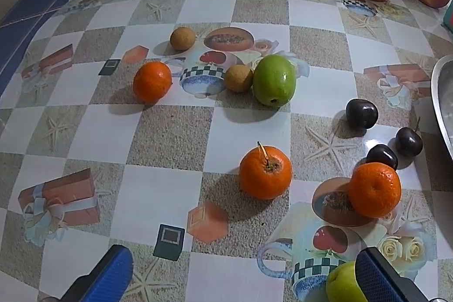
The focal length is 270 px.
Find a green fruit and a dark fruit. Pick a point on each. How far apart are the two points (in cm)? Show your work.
Green fruit: pixel (274, 74), depth ≈ 20.3 cm
Dark fruit: pixel (381, 153), depth ≈ 18.8 cm
Gap in the image plane ≈ 10.3 cm
Depth gap = 20.3 − 18.8 = 1.5 cm
Total distance = √(gap in the image plane² + depth gap²) = √(10.3² + 1.5²) = 10.4 cm
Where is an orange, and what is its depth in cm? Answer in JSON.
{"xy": [374, 191], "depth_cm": 16.5}
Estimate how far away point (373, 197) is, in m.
0.165
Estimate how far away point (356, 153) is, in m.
0.210
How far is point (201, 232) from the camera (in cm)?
18.6
